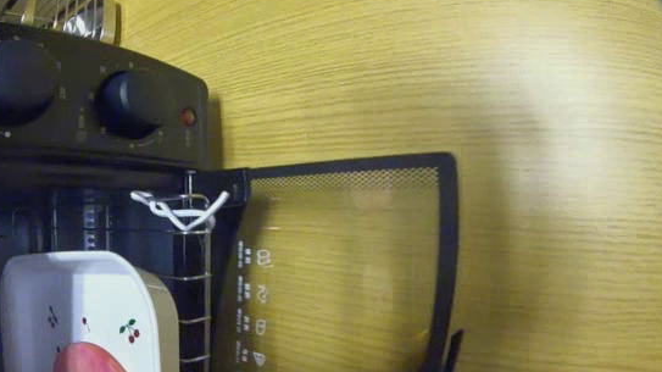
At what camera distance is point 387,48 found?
0.676 ft

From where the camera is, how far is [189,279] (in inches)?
7.23

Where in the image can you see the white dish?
(85, 329)

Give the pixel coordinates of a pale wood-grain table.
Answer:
(476, 31)

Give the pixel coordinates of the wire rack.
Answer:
[110, 214]

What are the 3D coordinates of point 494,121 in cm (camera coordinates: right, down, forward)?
(8.3, -3.7, 18.2)

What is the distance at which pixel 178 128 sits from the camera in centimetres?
18.5

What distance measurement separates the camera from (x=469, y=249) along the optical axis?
7.29 inches

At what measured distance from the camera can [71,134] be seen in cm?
13.2

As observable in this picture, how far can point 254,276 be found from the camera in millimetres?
230

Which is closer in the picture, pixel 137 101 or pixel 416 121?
pixel 137 101

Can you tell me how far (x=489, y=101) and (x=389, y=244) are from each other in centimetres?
9.6

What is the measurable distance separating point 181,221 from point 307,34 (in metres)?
0.14

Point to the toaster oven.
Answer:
[61,189]

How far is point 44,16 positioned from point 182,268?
319 millimetres

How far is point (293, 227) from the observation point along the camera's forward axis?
0.725 ft

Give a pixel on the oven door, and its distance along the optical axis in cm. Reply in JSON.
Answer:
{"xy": [341, 299], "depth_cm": 20.6}

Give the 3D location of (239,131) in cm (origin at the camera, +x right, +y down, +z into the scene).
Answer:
(-5.5, -4.0, 24.4)

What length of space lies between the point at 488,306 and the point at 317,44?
18.1 cm

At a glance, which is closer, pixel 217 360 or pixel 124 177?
pixel 124 177

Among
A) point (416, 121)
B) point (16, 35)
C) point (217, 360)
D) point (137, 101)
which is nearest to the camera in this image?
point (16, 35)

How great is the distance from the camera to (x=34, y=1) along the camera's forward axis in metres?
0.26
